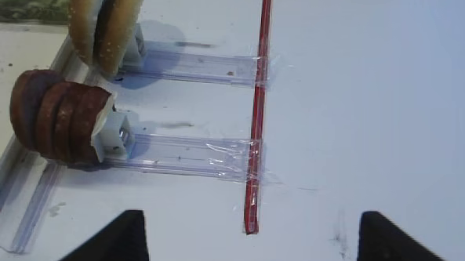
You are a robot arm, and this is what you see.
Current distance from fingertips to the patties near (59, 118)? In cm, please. Estimated at 21.9cm.
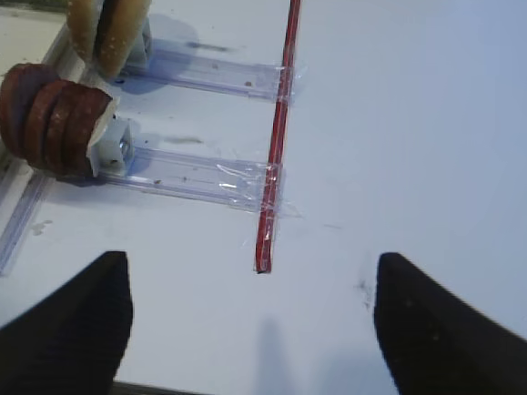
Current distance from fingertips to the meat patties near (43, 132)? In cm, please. Estimated at 21.4cm.
